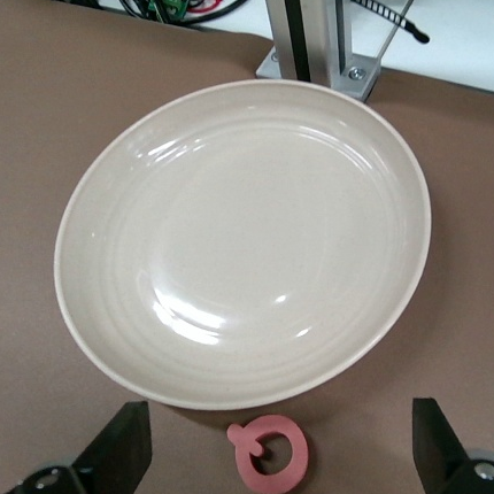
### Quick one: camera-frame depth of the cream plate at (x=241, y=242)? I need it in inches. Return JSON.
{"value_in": 9.9}

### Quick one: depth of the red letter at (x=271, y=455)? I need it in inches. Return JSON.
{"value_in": 7.9}

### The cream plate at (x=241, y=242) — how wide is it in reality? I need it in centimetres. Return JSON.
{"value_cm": 19.2}

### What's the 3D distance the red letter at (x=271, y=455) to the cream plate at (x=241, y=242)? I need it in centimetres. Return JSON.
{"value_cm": 11.2}

